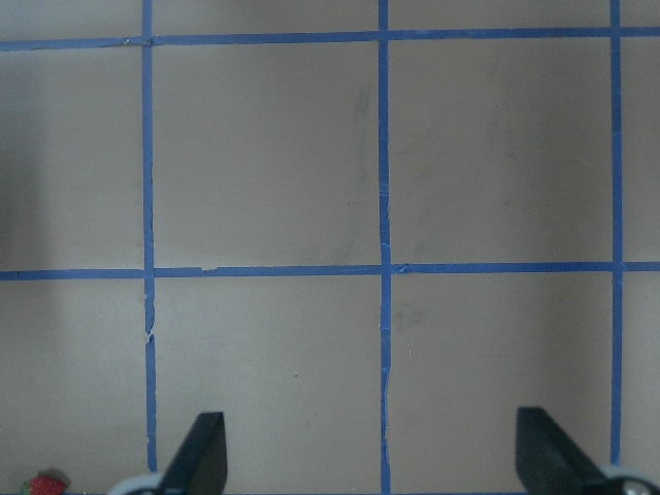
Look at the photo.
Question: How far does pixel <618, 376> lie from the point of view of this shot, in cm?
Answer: Approximately 48.7 centimetres.

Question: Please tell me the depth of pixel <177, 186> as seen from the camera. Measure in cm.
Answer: Approximately 48.8 centimetres.

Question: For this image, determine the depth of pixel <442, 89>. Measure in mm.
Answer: Approximately 482 millimetres.

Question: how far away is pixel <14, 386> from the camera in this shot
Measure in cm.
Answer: Approximately 49.4 centimetres.

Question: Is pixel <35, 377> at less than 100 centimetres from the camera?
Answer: Yes.

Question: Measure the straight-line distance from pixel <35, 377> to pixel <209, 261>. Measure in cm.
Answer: Approximately 21.8 centimetres.

